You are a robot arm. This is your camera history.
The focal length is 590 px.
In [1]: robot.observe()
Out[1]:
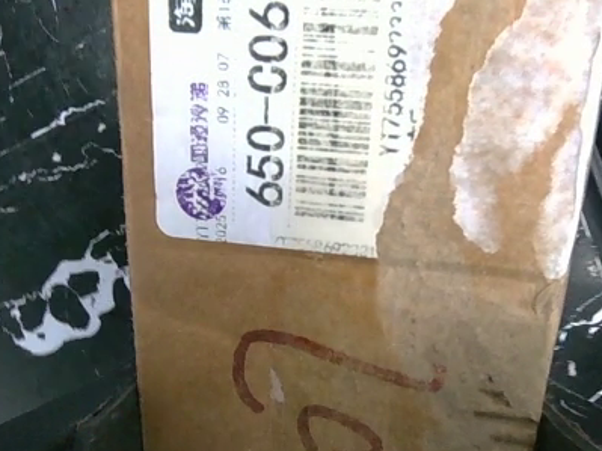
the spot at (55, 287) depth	20.3 centimeters
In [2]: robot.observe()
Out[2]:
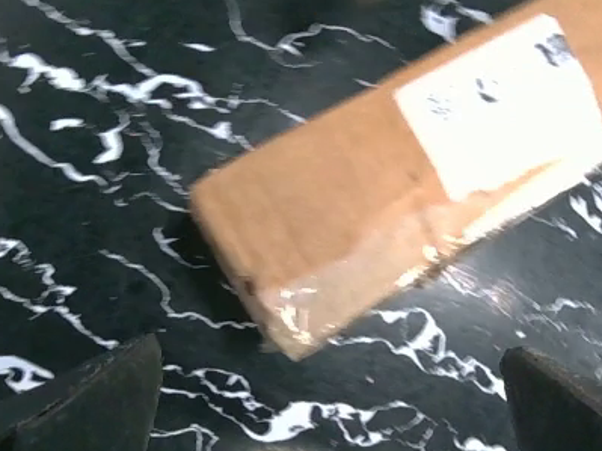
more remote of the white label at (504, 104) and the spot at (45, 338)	The spot at (45, 338)
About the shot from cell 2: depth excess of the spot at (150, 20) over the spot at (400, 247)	6.6 centimeters
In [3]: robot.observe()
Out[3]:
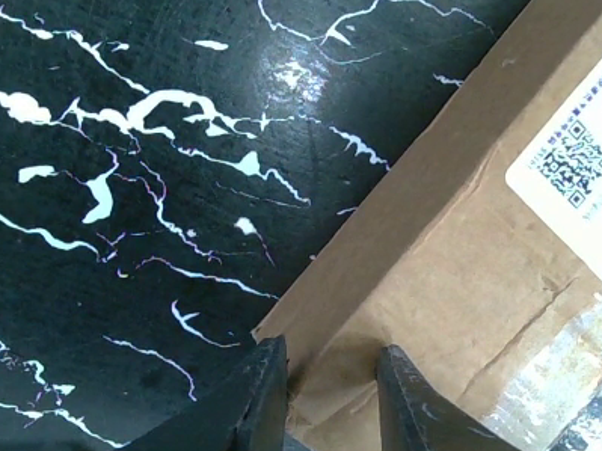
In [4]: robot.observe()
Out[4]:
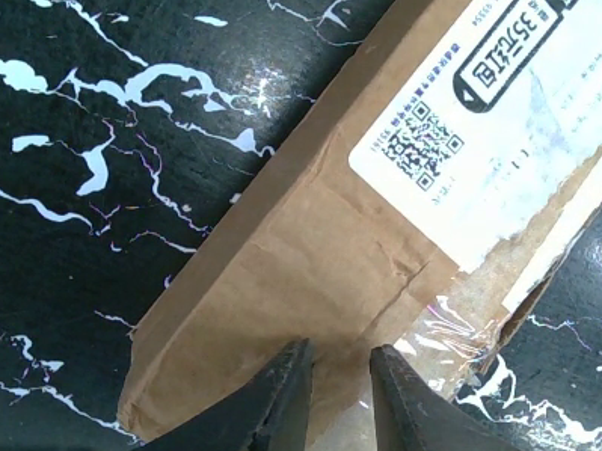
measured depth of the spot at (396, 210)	14.6 centimeters
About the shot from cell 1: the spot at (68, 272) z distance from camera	20.2 centimeters
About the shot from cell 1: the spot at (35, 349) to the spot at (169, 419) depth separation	10.2 centimeters
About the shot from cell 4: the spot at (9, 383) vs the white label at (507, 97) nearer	The white label at (507, 97)
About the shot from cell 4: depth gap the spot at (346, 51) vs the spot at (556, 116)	6.1 centimeters
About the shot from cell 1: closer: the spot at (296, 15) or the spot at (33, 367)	The spot at (296, 15)
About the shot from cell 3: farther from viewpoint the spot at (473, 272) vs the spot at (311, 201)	The spot at (311, 201)
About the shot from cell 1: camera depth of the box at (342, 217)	9.0 centimeters
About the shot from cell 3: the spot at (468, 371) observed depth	14.8 centimeters
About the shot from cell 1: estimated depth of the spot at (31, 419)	9.3 centimeters
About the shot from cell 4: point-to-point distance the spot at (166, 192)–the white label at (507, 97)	11.4 centimeters
